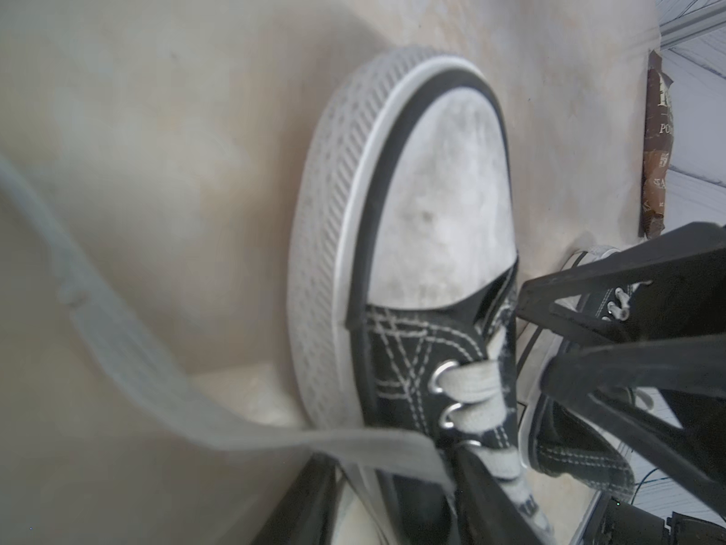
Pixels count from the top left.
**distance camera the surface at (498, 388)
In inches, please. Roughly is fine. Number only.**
3

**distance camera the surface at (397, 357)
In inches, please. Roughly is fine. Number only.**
3

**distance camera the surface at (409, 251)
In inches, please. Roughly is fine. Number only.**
3

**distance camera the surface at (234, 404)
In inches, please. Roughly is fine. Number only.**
3

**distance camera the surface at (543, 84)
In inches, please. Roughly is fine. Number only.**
8

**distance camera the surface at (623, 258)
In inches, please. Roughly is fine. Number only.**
5

